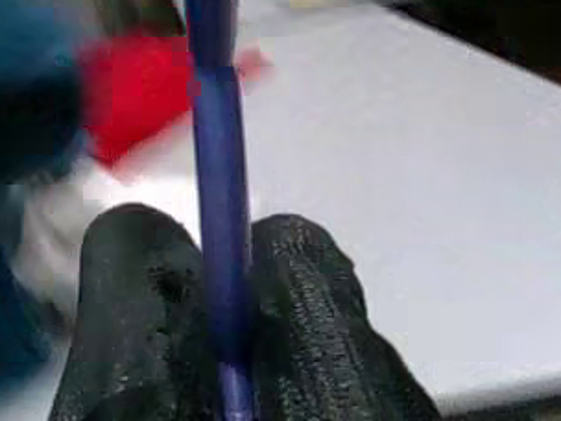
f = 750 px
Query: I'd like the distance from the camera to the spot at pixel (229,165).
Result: 8.2 cm
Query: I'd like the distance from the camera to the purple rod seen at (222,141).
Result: 8.1 cm
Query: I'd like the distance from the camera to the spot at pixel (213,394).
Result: 7.1 cm
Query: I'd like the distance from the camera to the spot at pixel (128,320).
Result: 6.9 cm
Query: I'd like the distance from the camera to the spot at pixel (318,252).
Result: 8.3 cm
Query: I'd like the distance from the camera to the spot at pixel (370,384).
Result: 6.6 cm
